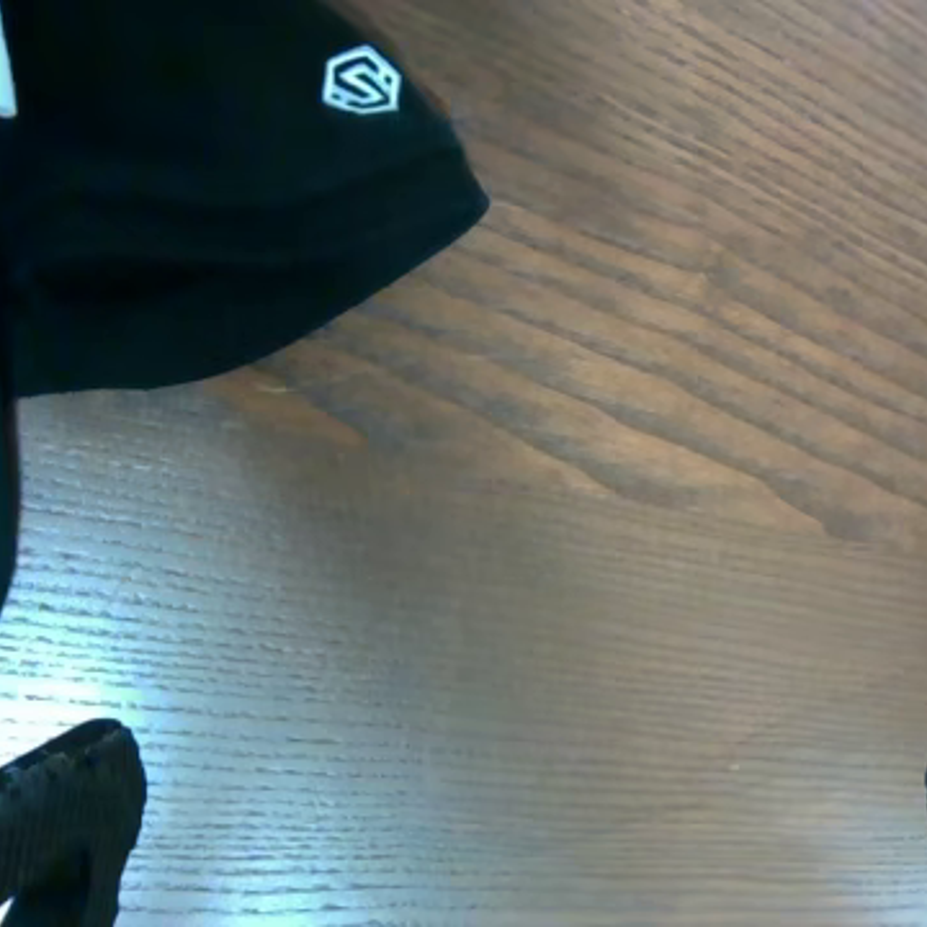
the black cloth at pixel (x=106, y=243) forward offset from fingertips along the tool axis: 100 millimetres
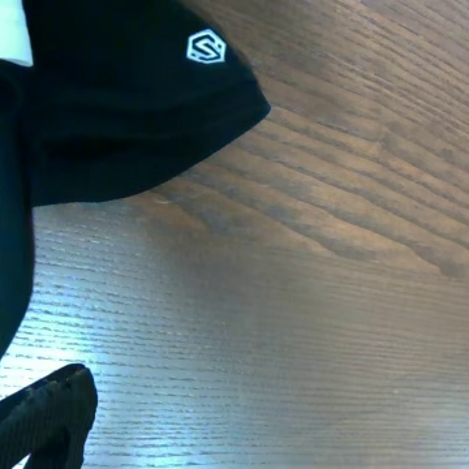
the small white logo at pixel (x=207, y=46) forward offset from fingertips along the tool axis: 140 millimetres
